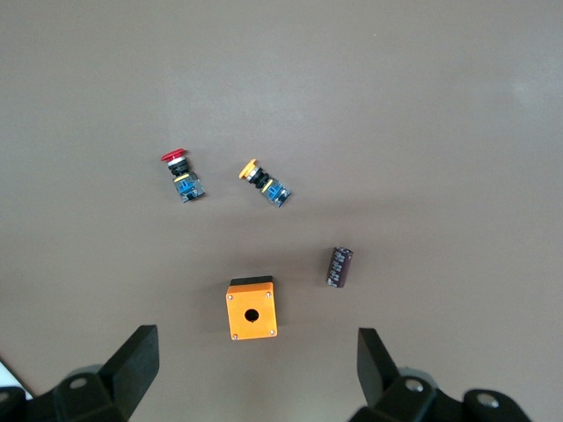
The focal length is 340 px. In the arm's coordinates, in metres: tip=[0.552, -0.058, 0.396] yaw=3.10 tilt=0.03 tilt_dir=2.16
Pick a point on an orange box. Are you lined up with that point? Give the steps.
Orange box: pixel (251, 308)
Where the gripper would land: (270, 214)
Error right in the image: about -0.030 m
Error up in the image: about -0.134 m
Image right, in the arm's axes = (cos(yaw), sin(yaw)) = (cos(3.10), sin(3.10)) = (-0.999, 0.042)
Image up, in the arm's axes = (-sin(yaw), cos(yaw)) = (-0.042, -0.999)
Move = error right * image right + error up * image up = -0.030 * (-0.999, 0.042) + (-0.134) * (-0.042, -0.999) = (0.036, 0.133) m
Goal = tip + move = (0.552, -0.058) + (0.036, 0.133) = (0.588, 0.075) m
Distance to move = sqrt(0.036^2 + 0.133^2) = 0.138 m
Lined up (within 0.02 m)? 0.138 >= 0.02, so no
